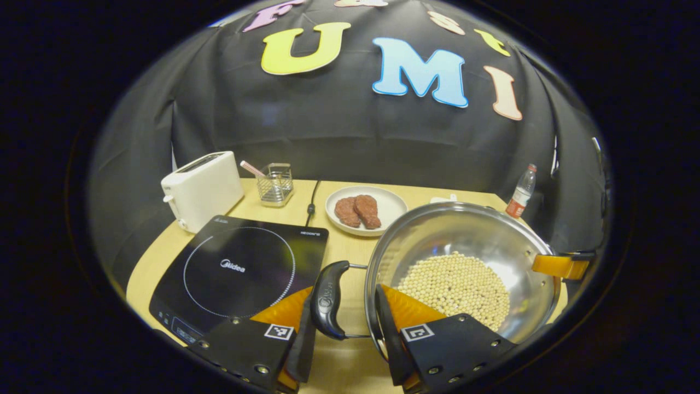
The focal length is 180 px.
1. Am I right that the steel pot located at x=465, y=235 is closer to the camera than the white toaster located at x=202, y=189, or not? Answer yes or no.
yes
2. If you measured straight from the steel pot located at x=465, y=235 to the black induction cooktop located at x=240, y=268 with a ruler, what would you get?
35.8cm
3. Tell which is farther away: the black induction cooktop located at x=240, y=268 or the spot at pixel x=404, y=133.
the spot at pixel x=404, y=133
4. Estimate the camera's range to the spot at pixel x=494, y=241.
20.4cm
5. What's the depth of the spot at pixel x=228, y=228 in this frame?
29.8cm
